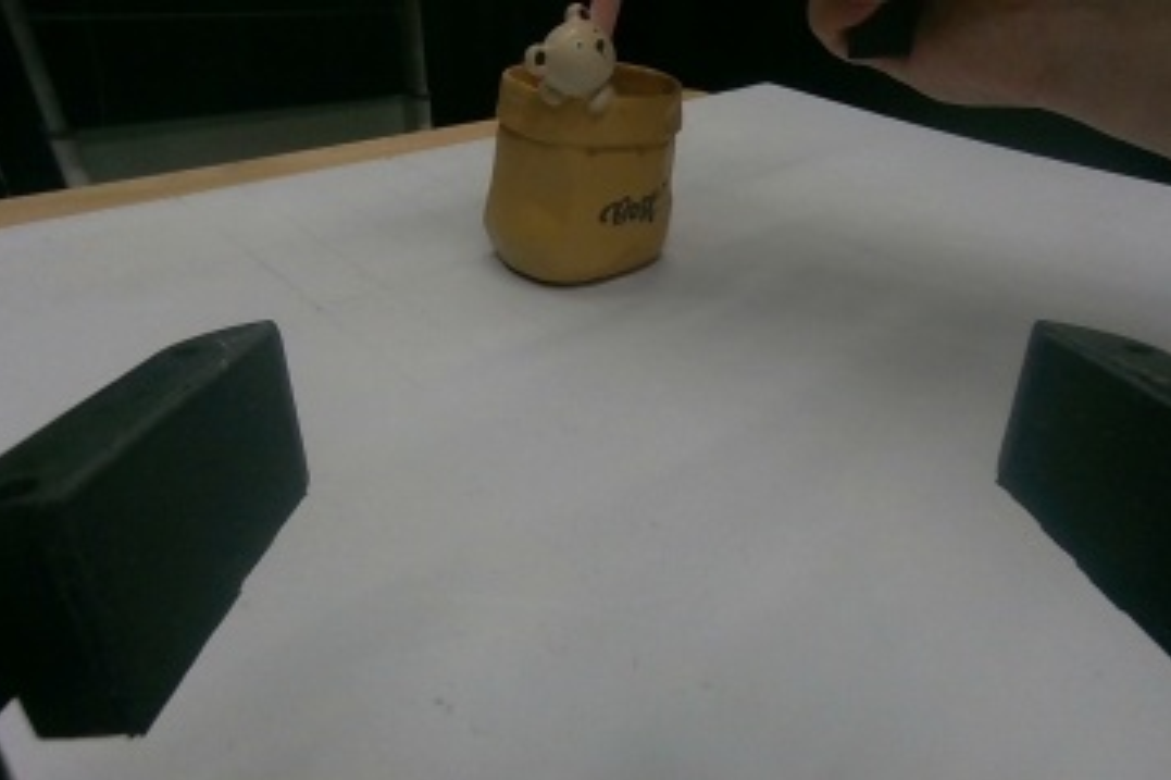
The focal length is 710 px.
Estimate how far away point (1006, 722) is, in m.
0.154
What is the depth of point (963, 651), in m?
0.169
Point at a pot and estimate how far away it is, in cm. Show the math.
Position in the image: (582, 174)
Edges: (496, 137), (674, 158)
Span in the image = sqrt((674 - 496)^2 + (158 - 137)^2) = 179 px
Actual span ≈ 7.5 cm
Depth = focal length * actual span / span in the image = 710 * 7.5 / 179 = 29.7 cm
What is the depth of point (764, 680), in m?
0.158
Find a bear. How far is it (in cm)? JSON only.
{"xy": [572, 57], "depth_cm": 24.9}
